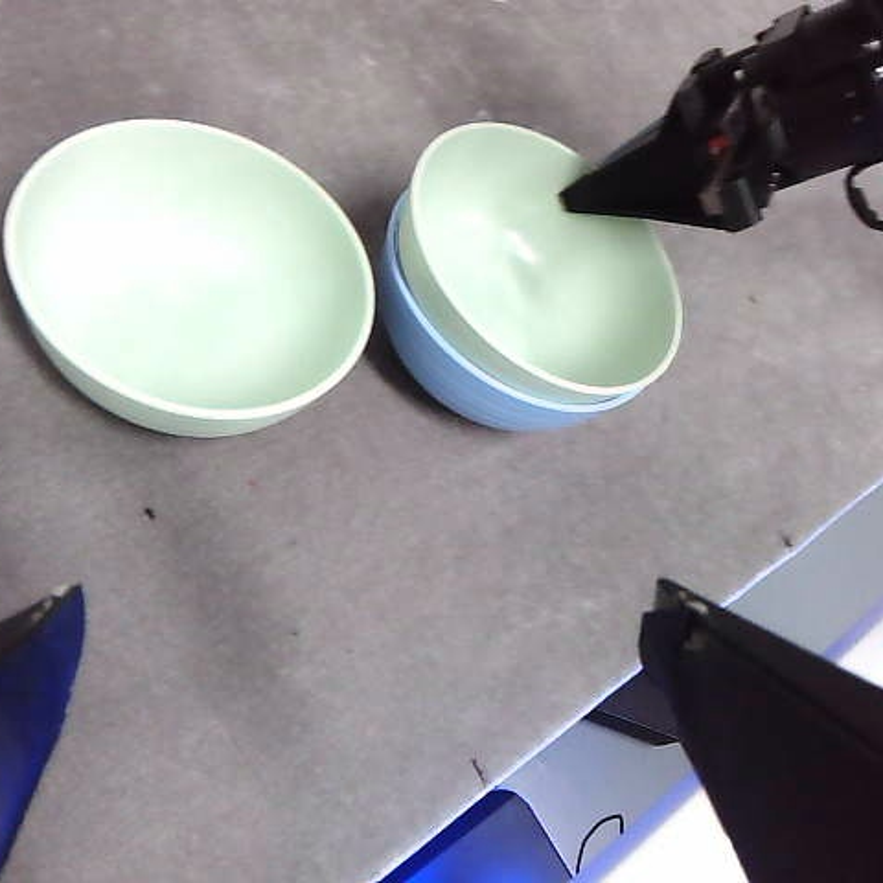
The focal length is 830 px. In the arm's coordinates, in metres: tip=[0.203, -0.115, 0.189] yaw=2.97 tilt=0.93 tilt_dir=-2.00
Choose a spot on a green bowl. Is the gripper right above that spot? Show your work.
Green bowl: at (190, 275)
Going straight down, the gripper lands at: (196, 787)
Gap right in the picture: about -0.025 m
Gap up in the picture: about 0.206 m
Picture right, in the arm's axes = (cos(yaw), sin(yaw)) = (cos(2.97), sin(2.97)) = (-0.985, 0.171)
Picture up, in the arm's axes = (-sin(yaw), cos(yaw)) = (-0.171, -0.985)
Move = gap right * picture right + gap up * picture up = -0.025 * (-0.985, 0.171) + 0.206 * (-0.171, -0.985) = (-0.011, -0.207) m
Goal = tip + move = (0.203, -0.115) + (-0.011, -0.207) = (0.192, -0.322) m
Distance to move = sqrt((-0.011)^2 + (-0.207)^2) = 0.207 m
Lined up (within 0.02 m)? 0.207 >= 0.02, so no
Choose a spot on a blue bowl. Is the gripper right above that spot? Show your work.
Blue bowl: at (455, 381)
Going straight down, the gripper lands at: (196, 787)
Gap right in the picture: about 0.084 m
Gap up in the picture: about 0.152 m
Picture right, in the arm's axes = (cos(yaw), sin(yaw)) = (cos(2.97), sin(2.97)) = (-0.985, 0.171)
Picture up, in the arm's axes = (-sin(yaw), cos(yaw)) = (-0.171, -0.985)
Move = gap right * picture right + gap up * picture up = 0.084 * (-0.985, 0.171) + 0.152 * (-0.171, -0.985) = (-0.109, -0.135) m
Goal = tip + move = (0.203, -0.115) + (-0.109, -0.135) = (0.094, -0.250) m
Distance to move = sqrt((-0.109)^2 + (-0.135)^2) = 0.174 m
Lined up (within 0.02 m)? 0.174 >= 0.02, so no
